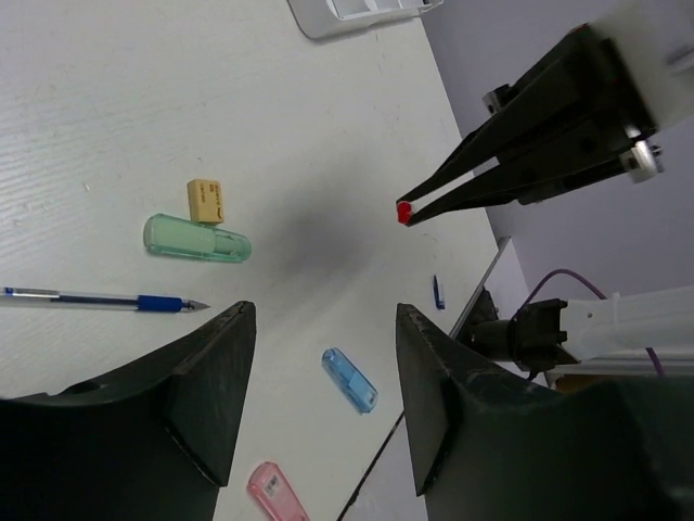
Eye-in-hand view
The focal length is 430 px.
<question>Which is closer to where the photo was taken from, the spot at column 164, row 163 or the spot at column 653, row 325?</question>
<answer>the spot at column 164, row 163</answer>
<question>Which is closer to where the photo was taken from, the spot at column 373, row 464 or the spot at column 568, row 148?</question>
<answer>the spot at column 568, row 148</answer>
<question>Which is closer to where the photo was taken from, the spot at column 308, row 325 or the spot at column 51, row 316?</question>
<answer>the spot at column 51, row 316</answer>
